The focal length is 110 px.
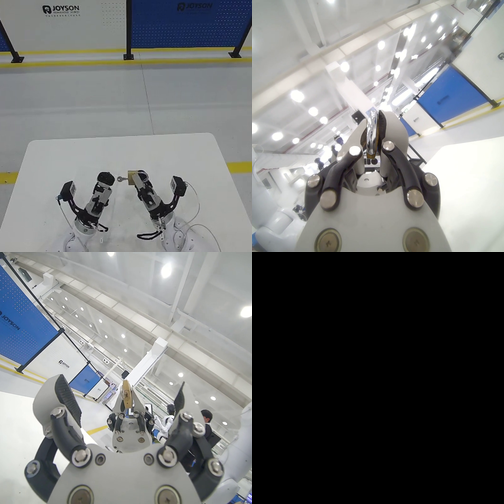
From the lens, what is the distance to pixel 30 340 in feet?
6.396

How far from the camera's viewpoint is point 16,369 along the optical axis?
6.585ft

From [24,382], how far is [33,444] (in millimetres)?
2162

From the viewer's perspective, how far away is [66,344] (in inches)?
103.27

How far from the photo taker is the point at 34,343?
2.038 m

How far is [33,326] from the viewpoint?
1861mm

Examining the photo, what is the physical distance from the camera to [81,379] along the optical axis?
3914mm

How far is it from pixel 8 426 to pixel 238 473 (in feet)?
2.162

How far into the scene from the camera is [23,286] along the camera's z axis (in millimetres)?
1432

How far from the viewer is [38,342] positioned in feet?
6.858

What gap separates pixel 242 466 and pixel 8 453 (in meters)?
0.605

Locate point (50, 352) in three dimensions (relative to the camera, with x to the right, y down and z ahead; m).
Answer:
(-1.616, -0.541, 2.415)

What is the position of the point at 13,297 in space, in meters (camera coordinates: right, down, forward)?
(-1.519, -1.088, 1.408)

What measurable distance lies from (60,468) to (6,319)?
7.225 feet

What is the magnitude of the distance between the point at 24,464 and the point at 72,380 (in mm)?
3677

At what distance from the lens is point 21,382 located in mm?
1805

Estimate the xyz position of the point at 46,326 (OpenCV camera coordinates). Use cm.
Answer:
(-143.8, -93.1, 202.3)
